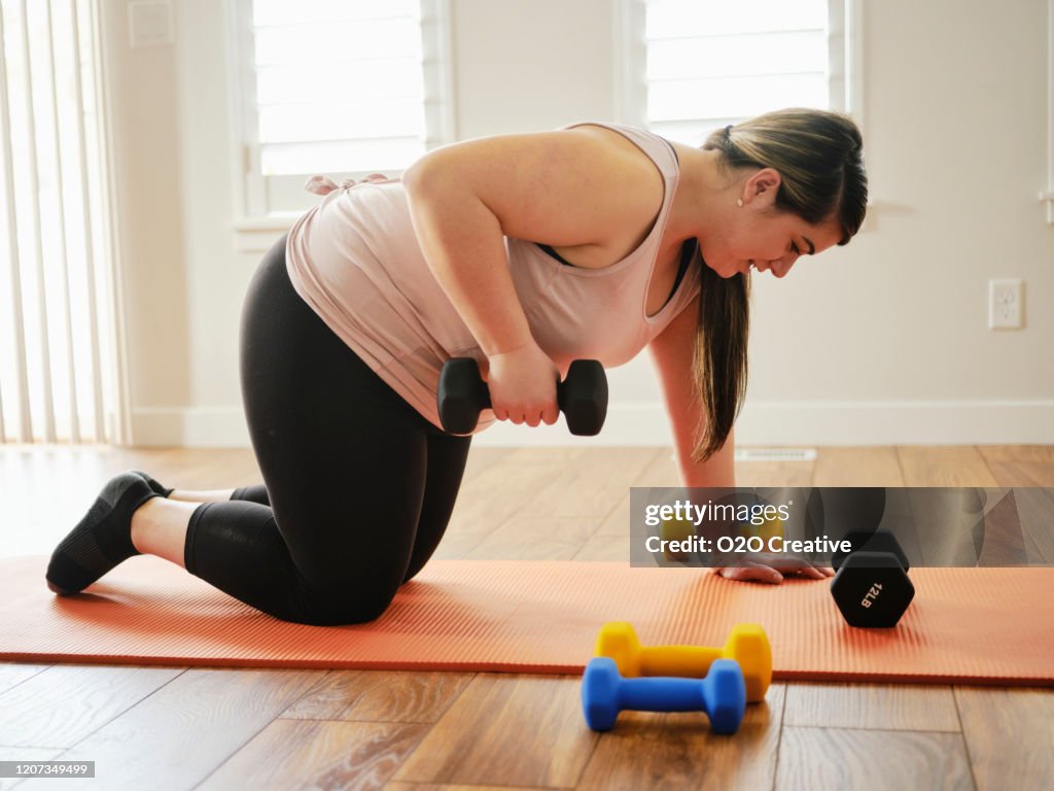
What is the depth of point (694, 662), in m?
1.164
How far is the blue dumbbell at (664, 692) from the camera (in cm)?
107.4
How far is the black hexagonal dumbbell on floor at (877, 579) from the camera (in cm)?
136.3
